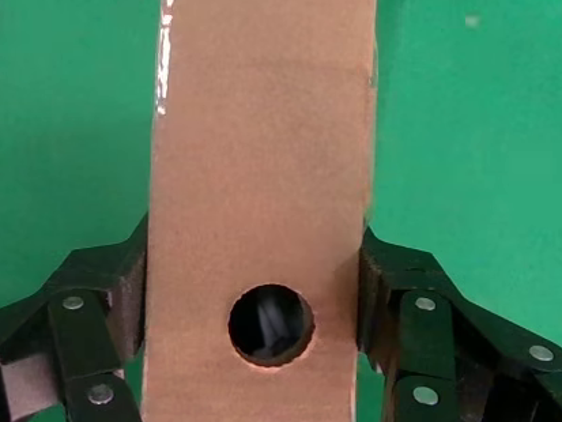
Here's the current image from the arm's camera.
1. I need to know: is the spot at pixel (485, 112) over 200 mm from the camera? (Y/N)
Y
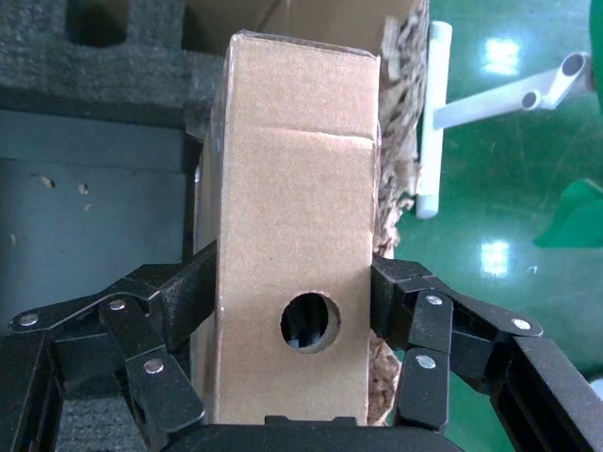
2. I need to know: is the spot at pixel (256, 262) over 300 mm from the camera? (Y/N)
N
